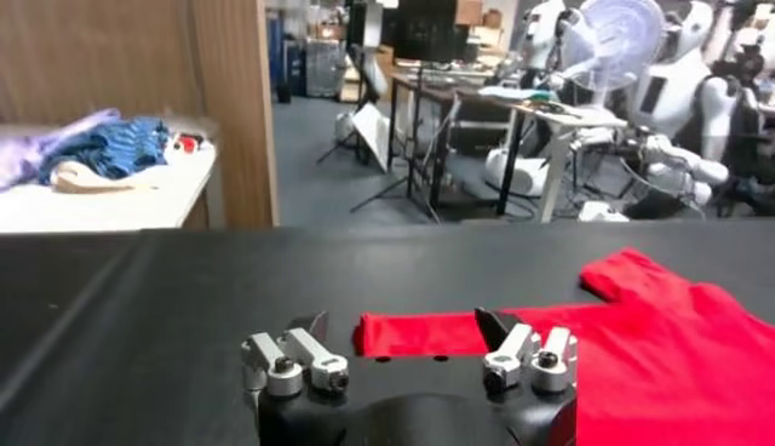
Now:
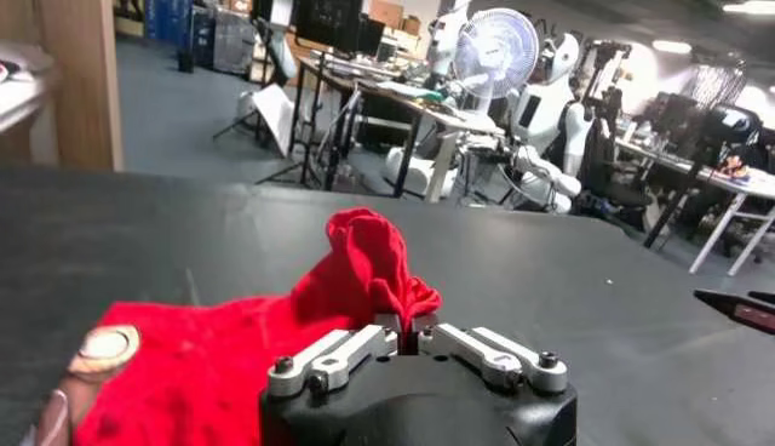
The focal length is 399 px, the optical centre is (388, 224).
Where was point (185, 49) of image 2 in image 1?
[281, 81]
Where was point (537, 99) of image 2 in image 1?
[661, 81]
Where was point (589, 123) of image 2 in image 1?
[733, 97]
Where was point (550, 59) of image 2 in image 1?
[675, 34]
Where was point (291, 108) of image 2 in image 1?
[386, 124]
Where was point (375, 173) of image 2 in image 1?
[476, 178]
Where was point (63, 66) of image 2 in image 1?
[224, 127]
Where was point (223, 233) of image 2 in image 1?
[419, 281]
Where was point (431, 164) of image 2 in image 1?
[538, 164]
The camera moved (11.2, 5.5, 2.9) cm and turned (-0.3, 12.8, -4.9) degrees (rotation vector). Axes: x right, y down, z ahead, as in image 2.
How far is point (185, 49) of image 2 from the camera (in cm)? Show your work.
Match in image 1: (281, 81)
Lens distortion: small
Without the rotation = (281, 81) rotated by (0.3, -12.8, 4.9) degrees = (192, 52)
Shift in x = 192 − 185 = 7 px, too small to triangulate
Depth by eye ≈ 553.7 cm
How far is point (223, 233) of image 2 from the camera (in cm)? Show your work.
Match in image 1: (419, 281)
Lens distortion: small
Without the rotation = (419, 281) rotated by (0.3, -12.8, 4.9) degrees = (325, 278)
Shift in x = 325 − 223 = 102 px
Pixels from centre = 325 − 388 = -63 px
Depth = (focal length × move right − pixels from centre × move ahead) ÷ shift = (399 × 11.2 − (-63) × 2.9) ÷ 102 = (4468.8 − (-182.7)) ÷ 102 = 4651.5 ÷ 102 = 45.6 cm
